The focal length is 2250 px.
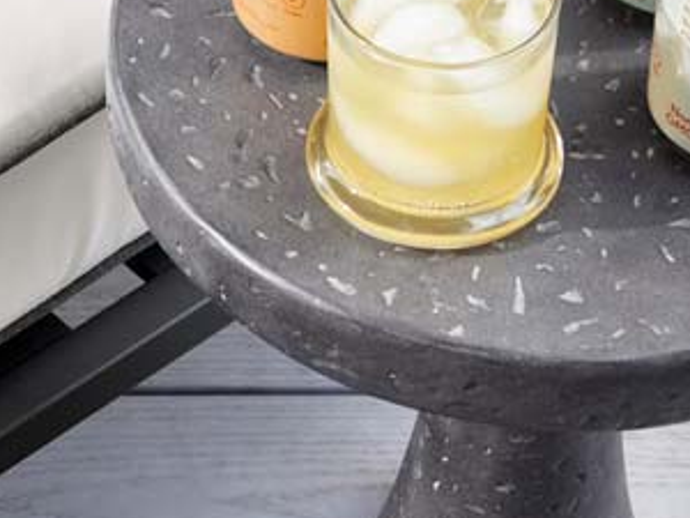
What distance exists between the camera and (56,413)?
104 centimetres

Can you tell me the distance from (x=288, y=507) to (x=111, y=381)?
329 millimetres

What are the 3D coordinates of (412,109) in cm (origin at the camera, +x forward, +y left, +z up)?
(74, -2, 5)

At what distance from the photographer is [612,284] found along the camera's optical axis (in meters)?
0.77

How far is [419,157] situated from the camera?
2.49ft

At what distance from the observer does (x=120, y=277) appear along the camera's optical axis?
1477mm

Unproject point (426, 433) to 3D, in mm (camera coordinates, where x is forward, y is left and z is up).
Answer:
(959, -35, -74)

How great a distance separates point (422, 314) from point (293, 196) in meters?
0.07

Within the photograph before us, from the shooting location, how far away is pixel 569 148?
809 mm

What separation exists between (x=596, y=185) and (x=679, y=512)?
1.97 feet

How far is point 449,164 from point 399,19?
5cm

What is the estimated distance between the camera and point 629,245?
2.57 ft

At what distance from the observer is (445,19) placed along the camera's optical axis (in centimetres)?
77

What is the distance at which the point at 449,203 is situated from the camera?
2.54ft

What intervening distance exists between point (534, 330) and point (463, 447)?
189mm

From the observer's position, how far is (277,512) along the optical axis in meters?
1.36

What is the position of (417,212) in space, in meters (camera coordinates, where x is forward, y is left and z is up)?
(0.78, -0.02, 0.02)

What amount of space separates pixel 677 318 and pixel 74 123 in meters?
0.33
